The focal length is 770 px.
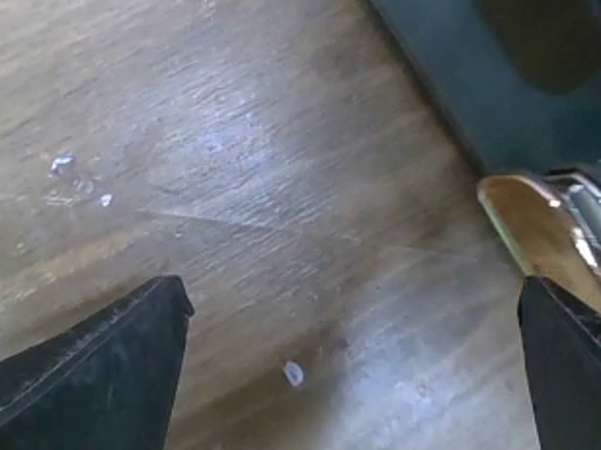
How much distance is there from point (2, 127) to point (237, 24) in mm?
54

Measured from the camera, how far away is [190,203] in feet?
0.563

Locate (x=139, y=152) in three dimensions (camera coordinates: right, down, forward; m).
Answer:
(-0.034, -0.016, 0.169)

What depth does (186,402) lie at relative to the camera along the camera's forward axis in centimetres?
17.2

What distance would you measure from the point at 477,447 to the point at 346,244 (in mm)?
63

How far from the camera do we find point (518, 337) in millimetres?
194

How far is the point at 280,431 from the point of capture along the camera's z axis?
0.178m

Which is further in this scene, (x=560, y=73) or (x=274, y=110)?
(x=274, y=110)

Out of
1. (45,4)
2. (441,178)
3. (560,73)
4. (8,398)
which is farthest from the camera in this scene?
(441,178)

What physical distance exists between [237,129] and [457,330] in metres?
0.073

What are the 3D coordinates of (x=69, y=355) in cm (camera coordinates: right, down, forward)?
(-3.1, 1.8, 10.7)

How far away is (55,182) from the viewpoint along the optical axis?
0.539ft

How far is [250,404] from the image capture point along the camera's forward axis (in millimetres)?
176

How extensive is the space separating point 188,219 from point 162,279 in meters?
0.024

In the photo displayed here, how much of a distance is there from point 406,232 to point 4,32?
9.9 cm

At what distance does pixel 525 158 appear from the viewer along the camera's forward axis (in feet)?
0.532

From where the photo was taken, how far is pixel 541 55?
0.447ft

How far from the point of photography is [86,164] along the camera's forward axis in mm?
166

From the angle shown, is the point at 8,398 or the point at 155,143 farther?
the point at 155,143

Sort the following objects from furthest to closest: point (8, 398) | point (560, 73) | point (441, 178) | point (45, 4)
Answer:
point (441, 178)
point (45, 4)
point (560, 73)
point (8, 398)

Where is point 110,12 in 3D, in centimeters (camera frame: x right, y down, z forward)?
(-4.0, -4.6, 16.7)

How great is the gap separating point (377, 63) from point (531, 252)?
0.058m
